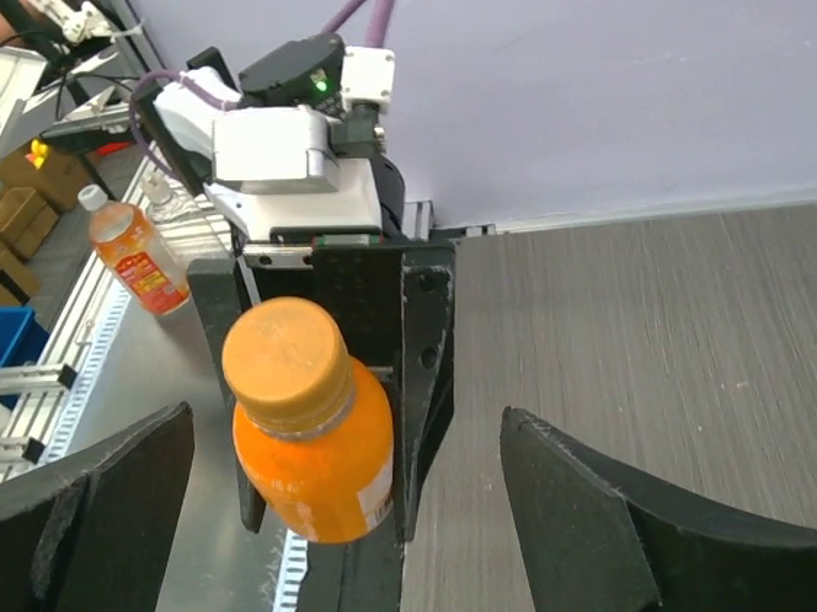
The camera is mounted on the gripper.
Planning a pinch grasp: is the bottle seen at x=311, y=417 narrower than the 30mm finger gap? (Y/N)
N

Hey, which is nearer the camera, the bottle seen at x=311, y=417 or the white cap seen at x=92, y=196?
Closer: the bottle

